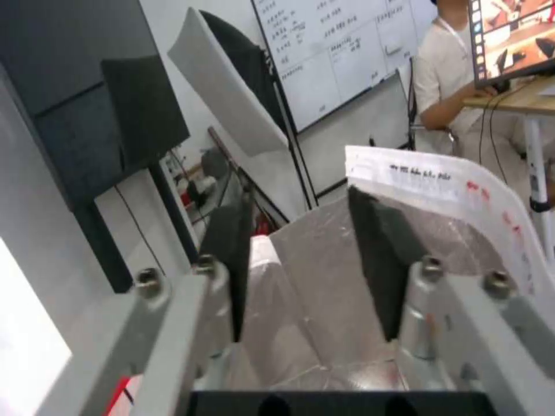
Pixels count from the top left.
Query: Quick check: how far is point x=164, y=110 from point x=310, y=111? Use meters.
Result: 1.57 m
Query: Depth to point x=310, y=111, please. Use meters.
Result: 2.58 m
Query: From where this photo was taken, how far away is point x=315, y=193? Use meters.
Result: 2.89 m
Query: Which one is farther, camera-wise: point x=164, y=110 or point x=73, y=339?
Result: Point x=164, y=110
